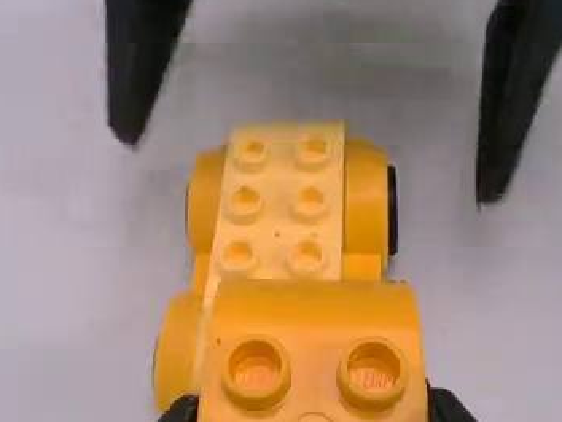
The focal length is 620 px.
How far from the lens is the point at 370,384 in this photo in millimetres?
88

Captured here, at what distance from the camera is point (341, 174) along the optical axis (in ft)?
0.537

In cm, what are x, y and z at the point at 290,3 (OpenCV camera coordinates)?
(0.4, -8.9, 26.6)

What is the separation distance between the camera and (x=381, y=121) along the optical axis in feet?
0.733

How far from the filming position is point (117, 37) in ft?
0.511

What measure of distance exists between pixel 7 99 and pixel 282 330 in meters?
0.202

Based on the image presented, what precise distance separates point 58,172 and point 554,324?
0.173m

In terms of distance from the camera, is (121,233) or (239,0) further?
(239,0)

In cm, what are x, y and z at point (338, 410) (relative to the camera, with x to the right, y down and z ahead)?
(0.8, 2.7, 8.6)

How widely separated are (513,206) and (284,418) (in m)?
0.138

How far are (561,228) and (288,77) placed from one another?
114 millimetres

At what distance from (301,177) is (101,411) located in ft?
0.281

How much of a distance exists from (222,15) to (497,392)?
0.613ft

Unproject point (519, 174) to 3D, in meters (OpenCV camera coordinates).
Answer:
(0.080, -0.012, 0.204)

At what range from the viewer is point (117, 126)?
0.530ft

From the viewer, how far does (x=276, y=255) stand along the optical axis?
152 mm

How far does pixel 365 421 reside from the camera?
0.279 ft

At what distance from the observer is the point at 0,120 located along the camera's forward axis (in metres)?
0.244

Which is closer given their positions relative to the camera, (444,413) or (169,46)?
(444,413)

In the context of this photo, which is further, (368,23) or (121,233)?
(368,23)

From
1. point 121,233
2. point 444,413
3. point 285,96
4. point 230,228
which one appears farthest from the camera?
point 285,96

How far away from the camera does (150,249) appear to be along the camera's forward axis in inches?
8.01

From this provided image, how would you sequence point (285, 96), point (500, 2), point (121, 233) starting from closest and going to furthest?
1. point (500, 2)
2. point (121, 233)
3. point (285, 96)
